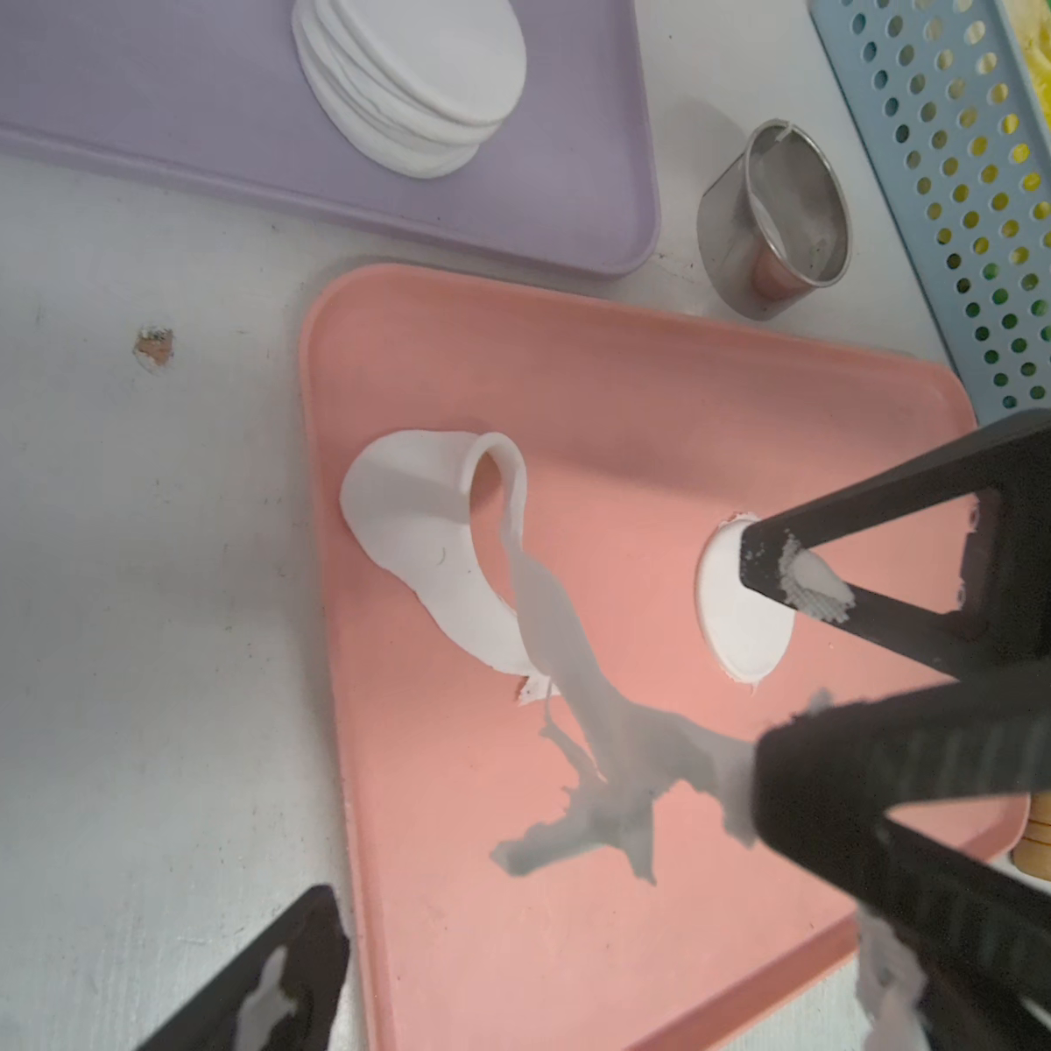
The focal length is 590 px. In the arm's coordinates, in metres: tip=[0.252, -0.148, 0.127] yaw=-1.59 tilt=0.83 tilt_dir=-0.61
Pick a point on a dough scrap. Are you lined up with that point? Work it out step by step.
Dough scrap: at (412, 536)
Going straight down, the gripper lands at: (377, 776)
Error right in the picture ~ 0.007 m
Error up in the picture ~ 0.074 m
Picture right, in the arm's axes = (cos(yaw), sin(yaw)) = (cos(-1.59), sin(-1.59)) = (-0.019, -1.000)
Picture up, in the arm's axes = (-sin(yaw), cos(yaw)) = (1.000, -0.019)
Move = error right * picture right + error up * picture up = 0.007 * (-0.019, -1.000) + 0.074 * (1.000, -0.019) = (0.074, -0.008) m
New position = tip + move = (0.252, -0.148) + (0.074, -0.008) = (0.326, -0.156) m
Distance to move = sqrt(0.074**2 + (-0.008)**2) = 0.074 m
Lined up (within 0.02 m)? 0.074 >= 0.02, so no
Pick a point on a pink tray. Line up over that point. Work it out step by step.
Pink tray: at (591, 409)
Going straight down, the gripper lands at: (377, 776)
Error right in the picture ~ 0.081 m
Error up in the picture ~ 0.134 m
Picture right, in the arm's axes = (cos(yaw), sin(yaw)) = (cos(-1.59), sin(-1.59)) = (-0.019, -1.000)
Picture up, in the arm's axes = (-sin(yaw), cos(yaw)) = (1.000, -0.019)
Move = error right * picture right + error up * picture up = 0.081 * (-0.019, -1.000) + 0.134 * (1.000, -0.019) = (0.132, -0.084) m
New position = tip + move = (0.252, -0.148) + (0.132, -0.084) = (0.384, -0.232) m
Distance to move = sqrt(0.132**2 + (-0.084)**2) = 0.156 m
Lined up already (within 0.02 m)? 0.156 >= 0.02, so no
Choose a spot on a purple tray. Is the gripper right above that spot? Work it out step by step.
Purple tray: at (48, 120)
Going straight down, the gripper lands at: (377, 776)
Error right in the picture ~ -0.103 m
Error up in the picture ~ 0.176 m
Picture right, in the arm's axes = (cos(yaw), sin(yaw)) = (cos(-1.59), sin(-1.59)) = (-0.019, -1.000)
Picture up, in the arm's axes = (-sin(yaw), cos(yaw)) = (1.000, -0.019)
Move = error right * picture right + error up * picture up = -0.103 * (-0.019, -1.000) + 0.176 * (1.000, -0.019) = (0.178, 0.100) m
New position = tip + move = (0.252, -0.148) + (0.178, 0.100) = (0.430, -0.048) m
Distance to move = sqrt(0.178**2 + 0.100**2) = 0.204 m
Lined up (within 0.02 m)? 0.204 >= 0.02, so no
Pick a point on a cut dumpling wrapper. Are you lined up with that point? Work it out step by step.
Cut dumpling wrapper: at (740, 637)
Going straight down, the gripper lands at: (377, 776)
Error right in the picture ~ 0.161 m
Error up in the picture ~ 0.046 m
Picture right, in the arm's axes = (cos(yaw), sin(yaw)) = (cos(-1.59), sin(-1.59)) = (-0.019, -1.000)
Picture up, in the arm's axes = (-sin(yaw), cos(yaw)) = (1.000, -0.019)
Move = error right * picture right + error up * picture up = 0.161 * (-0.019, -1.000) + 0.046 * (1.000, -0.019) = (0.043, -0.162) m
New position = tip + move = (0.252, -0.148) + (0.043, -0.162) = (0.295, -0.310) m
Distance to move = sqrt(0.043**2 + (-0.162)**2) = 0.168 m
Lined up (within 0.02 m)? 0.168 >= 0.02, so no
